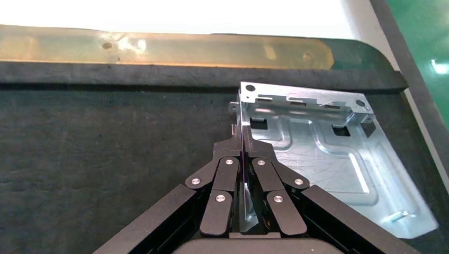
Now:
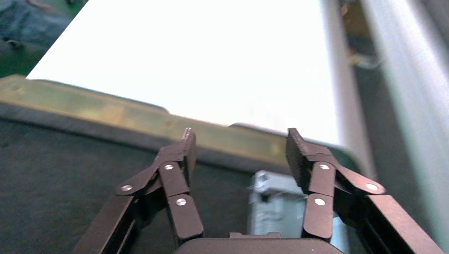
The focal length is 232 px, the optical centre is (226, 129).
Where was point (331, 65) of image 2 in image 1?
out of view
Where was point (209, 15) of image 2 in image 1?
out of view
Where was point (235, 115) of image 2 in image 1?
[208, 26]
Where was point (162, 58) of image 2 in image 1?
out of view
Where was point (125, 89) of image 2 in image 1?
[43, 21]
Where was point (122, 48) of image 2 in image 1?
out of view
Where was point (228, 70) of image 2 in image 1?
out of view
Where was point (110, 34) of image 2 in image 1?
out of view
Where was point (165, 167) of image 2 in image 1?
on the gripper
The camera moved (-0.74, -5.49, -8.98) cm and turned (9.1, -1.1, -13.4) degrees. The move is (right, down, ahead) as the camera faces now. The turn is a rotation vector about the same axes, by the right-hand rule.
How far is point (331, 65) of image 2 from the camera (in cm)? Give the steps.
Same point in image 1: out of view, so can't triangulate
Depth ~ 48.3 cm
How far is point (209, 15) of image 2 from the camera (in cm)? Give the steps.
Same point in image 1: out of view, so can't triangulate
Depth ~ 49.9 cm
